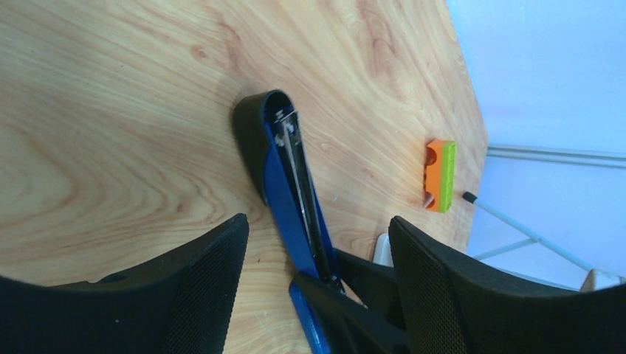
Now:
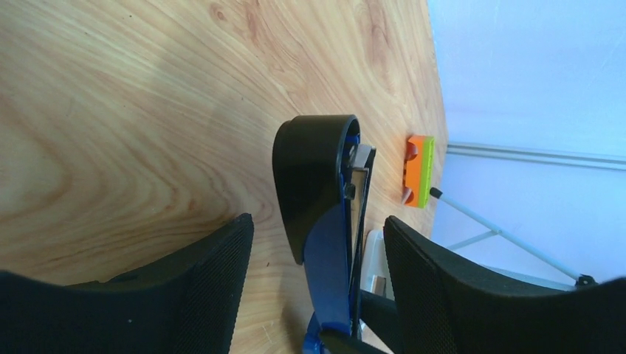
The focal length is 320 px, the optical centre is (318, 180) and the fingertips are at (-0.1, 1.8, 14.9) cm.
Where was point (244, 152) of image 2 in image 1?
[228, 163]
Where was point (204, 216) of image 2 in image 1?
[193, 217]
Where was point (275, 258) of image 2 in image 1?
[267, 255]
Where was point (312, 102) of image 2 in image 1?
[303, 116]
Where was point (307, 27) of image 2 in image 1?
[293, 51]
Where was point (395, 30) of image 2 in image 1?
[404, 40]
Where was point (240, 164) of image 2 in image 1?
[225, 174]
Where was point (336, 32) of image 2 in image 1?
[328, 51]
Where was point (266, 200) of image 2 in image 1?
[254, 204]
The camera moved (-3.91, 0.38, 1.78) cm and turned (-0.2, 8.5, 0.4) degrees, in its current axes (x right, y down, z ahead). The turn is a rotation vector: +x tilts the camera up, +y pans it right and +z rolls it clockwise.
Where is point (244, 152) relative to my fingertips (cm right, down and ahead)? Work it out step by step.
Match in image 1: (228, 163)
Lens distortion: small
Corrected for the turn = (228, 163) rotated by (0.2, -8.5, -0.4) degrees = (174, 162)
Disparity in x = 174 - 244 = -70 px
Pixels from centre = 174 - 318 = -144 px
Depth = (focal length * move right - pixels from centre * move ahead) / disparity = (320 * (-3.91) - (-144) * 1.78) / (-70) = (-1251.2 - (-256.32)) / (-70) = -994.88 / (-70) = 14.2 cm
Right of the camera = (x - centre x) * depth / focal length = (244 - 318) * 14.2 / 320 = -3.3 cm
Down from the camera = (y - centre y) * depth / focal length = (152 - 180) * 14.2 / 320 = -1.2 cm
From the fingertips = (right, down, depth) - fingertips = (-3.3, -1.2, 14.2) - (-0.1, 1.8, 14.9) = (-3.2, -3.0, -0.7) cm
Between the fingers? no
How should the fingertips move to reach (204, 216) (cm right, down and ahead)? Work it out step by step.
Match in image 1: (193, 217)
Lens distortion: small
Corrected for the turn = (193, 217) rotated by (0.2, -8.5, -0.4) degrees = (135, 220)
Disparity in x = 135 - 204 = -69 px
Pixels from centre = 135 - 318 = -183 px
Depth = (focal length * move right - pixels from centre * move ahead) / disparity = (320 * (-3.91) - (-183) * 1.78) / (-69) = (-1251.2 - (-325.74)) / (-69) = -925.46 / (-69) = 13.4 cm
Right of the camera = (x - centre x) * depth / focal length = (204 - 318) * 13.4 / 320 = -4.8 cm
Down from the camera = (y - centre y) * depth / focal length = (216 - 180) * 13.4 / 320 = 1.5 cm
From the fingertips = (right, down, depth) - fingertips = (-4.8, 1.5, 13.4) - (-0.1, 1.8, 14.9) = (-4.7, -0.3, -1.5) cm
Between the fingers? maybe
